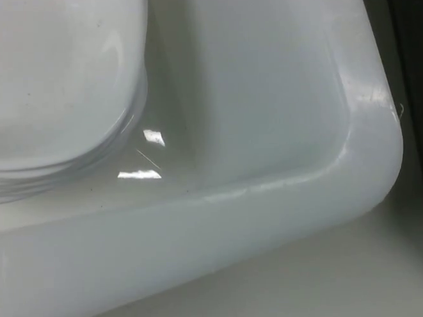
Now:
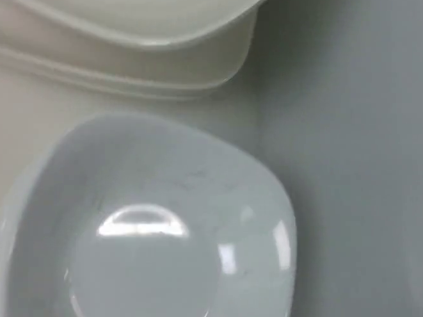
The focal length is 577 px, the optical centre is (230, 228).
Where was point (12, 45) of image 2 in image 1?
out of view
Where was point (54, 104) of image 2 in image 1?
out of view
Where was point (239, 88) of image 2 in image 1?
out of view
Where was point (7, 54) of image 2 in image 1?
out of view
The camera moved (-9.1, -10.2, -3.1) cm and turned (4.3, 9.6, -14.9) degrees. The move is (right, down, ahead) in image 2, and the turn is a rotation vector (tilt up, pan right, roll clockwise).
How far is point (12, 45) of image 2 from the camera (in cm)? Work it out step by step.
Match in image 1: out of view, so can't triangulate
Estimated depth ≈ 28.0 cm
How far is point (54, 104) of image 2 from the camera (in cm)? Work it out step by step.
Match in image 1: out of view, so can't triangulate
Estimated depth ≈ 30.7 cm
